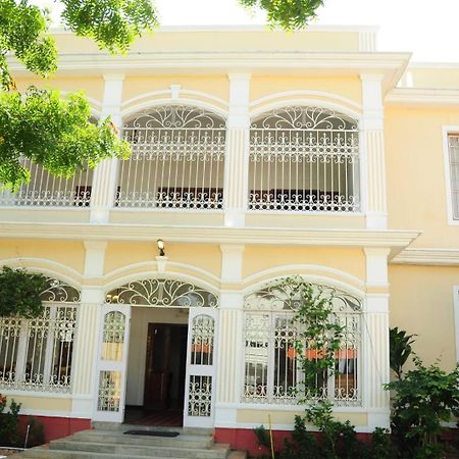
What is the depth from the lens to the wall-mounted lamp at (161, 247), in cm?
982.8
